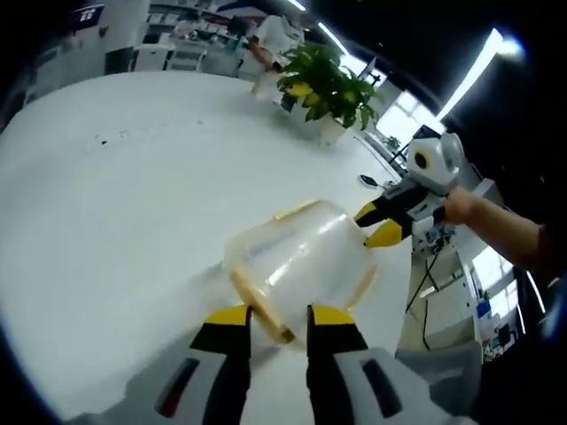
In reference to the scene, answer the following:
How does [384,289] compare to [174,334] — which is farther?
[384,289]

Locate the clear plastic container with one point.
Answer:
(297, 261)

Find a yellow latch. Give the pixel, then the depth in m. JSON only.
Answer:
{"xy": [264, 310], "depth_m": 0.121}

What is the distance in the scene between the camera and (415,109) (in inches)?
144.08

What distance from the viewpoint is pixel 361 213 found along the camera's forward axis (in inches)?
9.63

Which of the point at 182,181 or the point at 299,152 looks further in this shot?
the point at 299,152

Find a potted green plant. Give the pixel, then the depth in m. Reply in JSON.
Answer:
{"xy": [330, 88], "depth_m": 0.434}

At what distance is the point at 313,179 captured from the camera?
0.417m

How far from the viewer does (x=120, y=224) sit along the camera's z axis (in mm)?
149

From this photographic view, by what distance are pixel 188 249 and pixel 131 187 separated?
117mm

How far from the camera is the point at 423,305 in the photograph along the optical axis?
6.655ft

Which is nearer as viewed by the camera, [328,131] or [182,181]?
[182,181]

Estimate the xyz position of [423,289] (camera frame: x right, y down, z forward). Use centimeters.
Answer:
(231.6, 115.6, 224.7)

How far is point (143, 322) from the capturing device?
0.366 ft

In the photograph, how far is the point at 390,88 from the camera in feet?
12.602

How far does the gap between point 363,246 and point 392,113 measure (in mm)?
5966

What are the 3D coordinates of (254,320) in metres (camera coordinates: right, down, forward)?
(-0.027, 0.103, 0.169)

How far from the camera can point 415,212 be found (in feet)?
0.619

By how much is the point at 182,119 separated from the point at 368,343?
54.4 cm

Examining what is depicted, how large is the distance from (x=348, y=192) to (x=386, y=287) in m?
0.267

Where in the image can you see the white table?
[115, 204]
